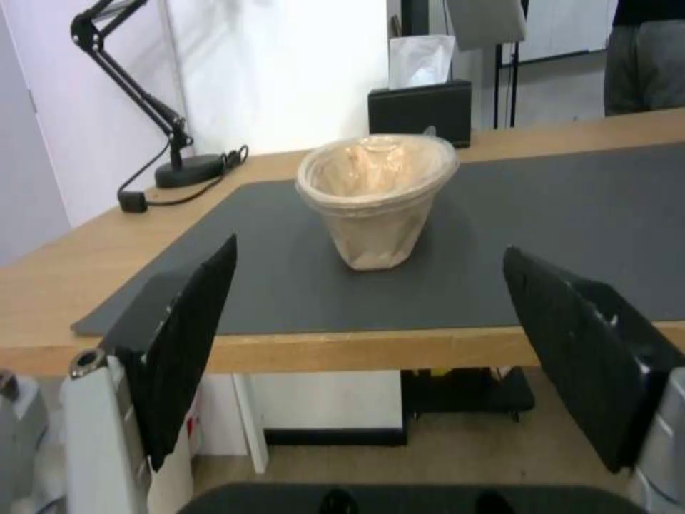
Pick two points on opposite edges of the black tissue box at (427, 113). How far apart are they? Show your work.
Real size ≈ 19.3 cm
Edges: (368, 113), (470, 113)
Size in pixels = 470 - 368 = 102 px
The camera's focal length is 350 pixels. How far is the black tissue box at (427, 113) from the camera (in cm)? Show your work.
Depth = focal length · real size / size in pixels = 350 · 19.3 / 102 = 66.2 cm
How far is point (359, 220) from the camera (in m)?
0.268
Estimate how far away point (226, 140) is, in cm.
88.3
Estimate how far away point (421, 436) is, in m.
1.276
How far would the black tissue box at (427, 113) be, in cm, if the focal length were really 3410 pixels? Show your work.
Depth = focal length · real size / size in pixels = 3410 · 19.3 / 102 = 645.2 cm
